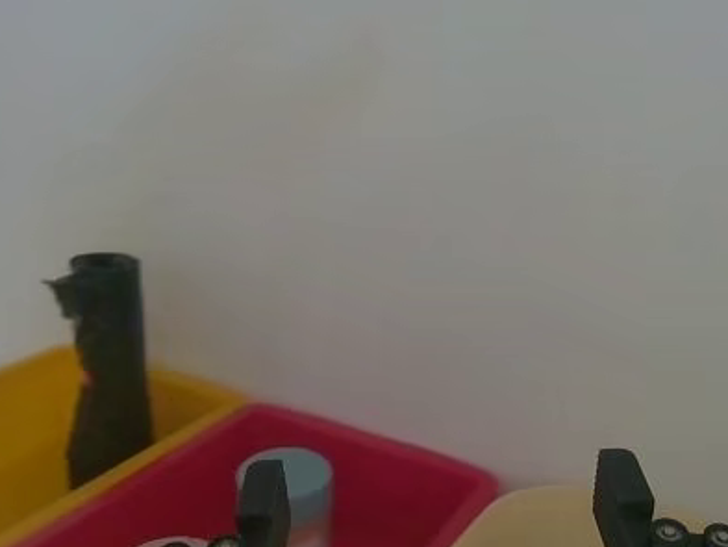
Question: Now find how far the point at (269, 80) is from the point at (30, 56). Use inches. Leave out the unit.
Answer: 8

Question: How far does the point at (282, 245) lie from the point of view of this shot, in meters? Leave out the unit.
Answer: 0.45

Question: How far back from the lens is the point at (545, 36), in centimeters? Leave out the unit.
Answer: 34

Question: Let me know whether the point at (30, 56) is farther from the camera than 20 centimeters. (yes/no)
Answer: yes

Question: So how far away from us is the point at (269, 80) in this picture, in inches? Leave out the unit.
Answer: 17

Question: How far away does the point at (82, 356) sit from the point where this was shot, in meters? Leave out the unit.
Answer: 0.45

